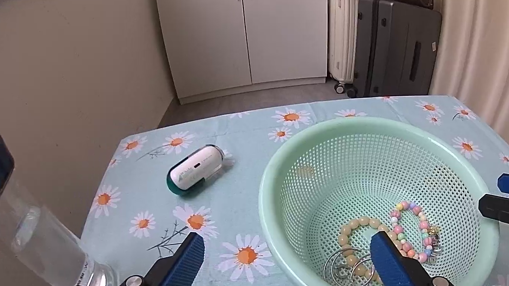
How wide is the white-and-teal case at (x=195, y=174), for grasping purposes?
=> 3.9 centimeters
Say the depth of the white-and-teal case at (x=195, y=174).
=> 27.0 centimeters
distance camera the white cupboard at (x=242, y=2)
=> 104.4 centimeters
